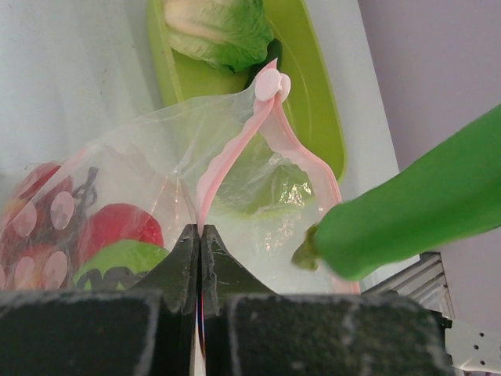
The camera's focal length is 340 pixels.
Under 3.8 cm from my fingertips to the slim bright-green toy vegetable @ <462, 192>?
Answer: no
